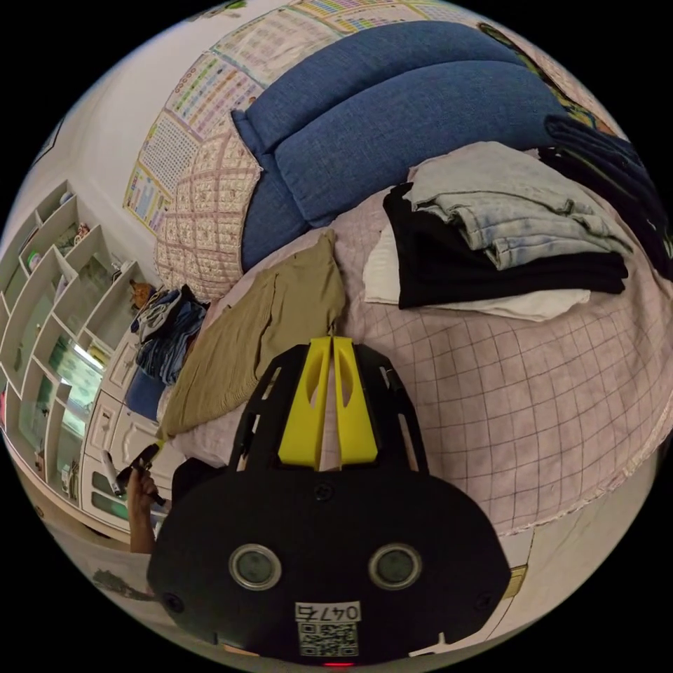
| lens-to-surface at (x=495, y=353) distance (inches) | 9 |
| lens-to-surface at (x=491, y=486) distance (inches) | 6 |
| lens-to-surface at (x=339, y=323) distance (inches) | 18 |
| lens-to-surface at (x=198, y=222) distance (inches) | 40 |
